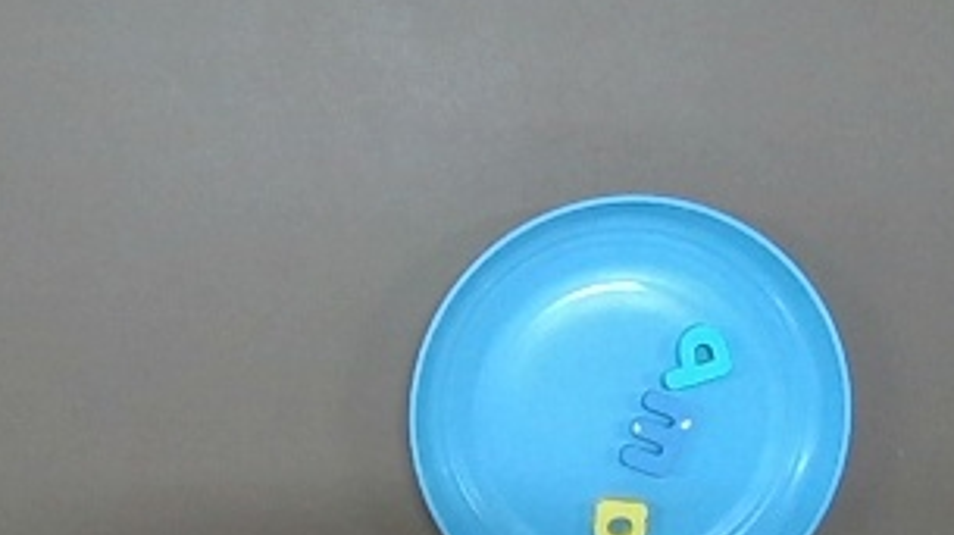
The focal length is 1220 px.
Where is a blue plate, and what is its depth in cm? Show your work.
Position in the image: (627, 392)
Endpoints: (411, 414), (849, 414)
Size in pixels = 849 - 411 = 438 px
Real size ≈ 19.6 cm
Depth = focal length · real size / size in pixels = 1220 · 19.6 / 438 = 54.6 cm
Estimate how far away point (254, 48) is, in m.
0.550
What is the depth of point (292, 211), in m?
0.557
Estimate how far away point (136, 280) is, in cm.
56.1
